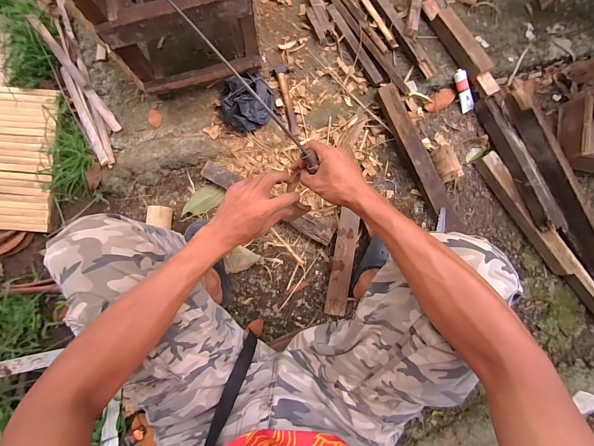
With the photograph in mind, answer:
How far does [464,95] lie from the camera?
0.908 metres

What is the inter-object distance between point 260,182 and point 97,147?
2.439ft

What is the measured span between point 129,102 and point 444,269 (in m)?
1.024

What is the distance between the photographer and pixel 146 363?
1.203ft

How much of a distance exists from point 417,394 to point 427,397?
0.015 meters

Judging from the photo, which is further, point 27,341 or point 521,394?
point 27,341

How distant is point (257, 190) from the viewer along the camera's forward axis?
397 mm

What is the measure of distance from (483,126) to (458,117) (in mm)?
85

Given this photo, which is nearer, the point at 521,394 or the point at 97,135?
the point at 521,394

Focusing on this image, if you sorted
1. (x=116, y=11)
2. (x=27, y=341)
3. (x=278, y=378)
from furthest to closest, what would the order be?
(x=27, y=341), (x=116, y=11), (x=278, y=378)

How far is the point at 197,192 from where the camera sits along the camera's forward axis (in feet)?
2.870

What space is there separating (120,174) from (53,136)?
0.711 feet

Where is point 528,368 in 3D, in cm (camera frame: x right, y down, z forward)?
(22.1, 13.8, 25.4)

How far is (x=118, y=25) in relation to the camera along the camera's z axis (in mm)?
619

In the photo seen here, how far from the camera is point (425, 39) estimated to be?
94.1 centimetres

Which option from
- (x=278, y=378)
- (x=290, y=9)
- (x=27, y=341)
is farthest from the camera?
(x=290, y=9)

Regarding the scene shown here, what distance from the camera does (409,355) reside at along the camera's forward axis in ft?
1.165

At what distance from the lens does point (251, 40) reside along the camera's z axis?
76.2cm

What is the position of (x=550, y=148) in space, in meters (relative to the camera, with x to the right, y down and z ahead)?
(0.769, -0.225, 0.807)

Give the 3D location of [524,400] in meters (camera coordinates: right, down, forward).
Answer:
(0.204, 0.159, 0.238)

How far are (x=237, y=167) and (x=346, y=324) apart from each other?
616mm

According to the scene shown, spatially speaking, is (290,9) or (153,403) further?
(290,9)

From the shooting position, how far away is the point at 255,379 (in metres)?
0.442
